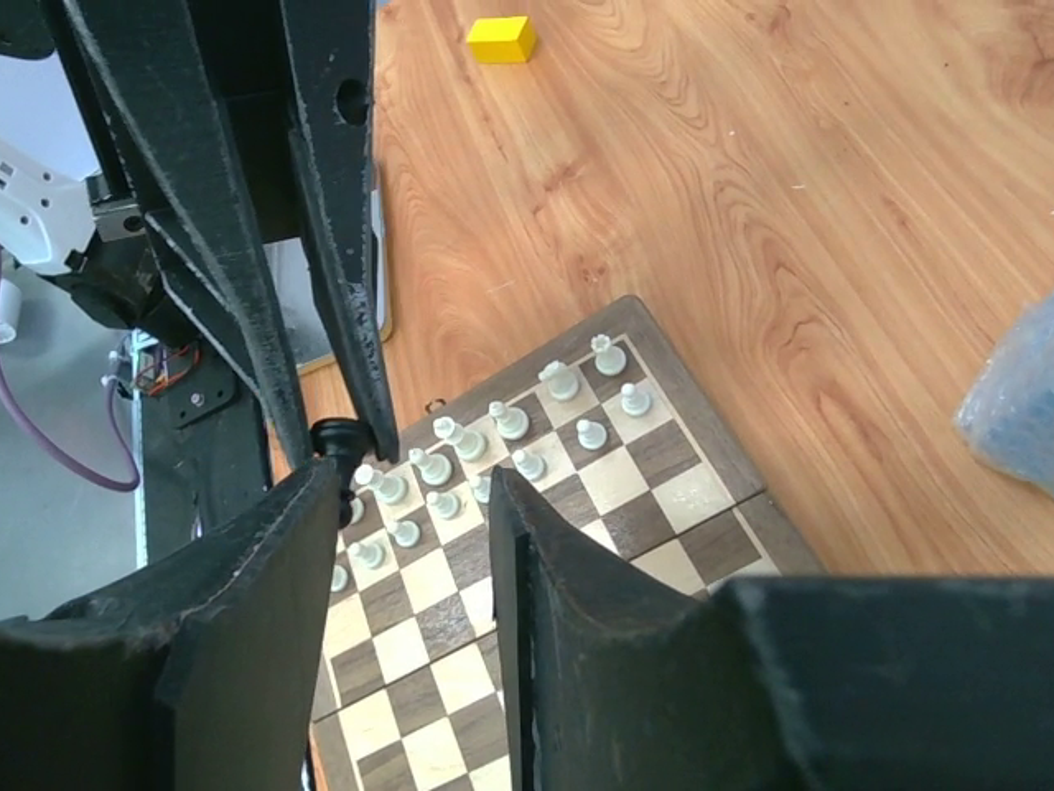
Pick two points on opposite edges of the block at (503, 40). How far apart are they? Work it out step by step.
Actual span ≈ 5.6 cm
Opposite edges: (468, 40), (536, 40)
Apparent span = 536 − 468 = 68 px
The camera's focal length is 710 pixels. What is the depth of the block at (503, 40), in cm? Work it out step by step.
Depth = focal length × actual span / apparent span = 710 × 5.6 / 68 = 58.5 cm
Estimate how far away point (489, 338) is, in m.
0.496
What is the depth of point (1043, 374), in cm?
28.3
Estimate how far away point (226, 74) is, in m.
0.158
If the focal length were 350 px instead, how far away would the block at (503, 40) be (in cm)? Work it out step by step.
Depth = focal length × actual span / apparent span = 350 × 5.6 / 68 = 28.8 cm
